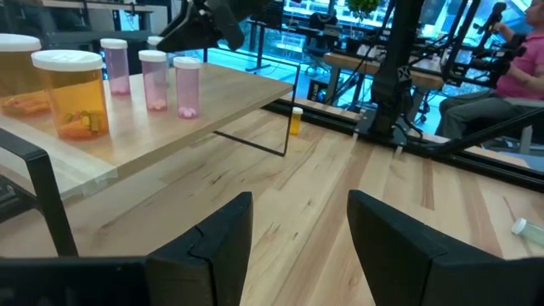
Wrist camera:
Q: Where along the depth axis is the small pink translucent pill bottle seen at x=151, y=58, counting from the camera, in centimetres? Tell me briefly.
A: Somewhere near 28 centimetres.
Q: How long would the small pink translucent pill bottle seen at x=151, y=58 be if I held it up to a ruler, in centimetres? Tell me briefly.
A: Maybe 6 centimetres.
Q: width of the small pink translucent pill bottle seen at x=151, y=58, in centimetres? Tell me briefly.
A: Approximately 2 centimetres.
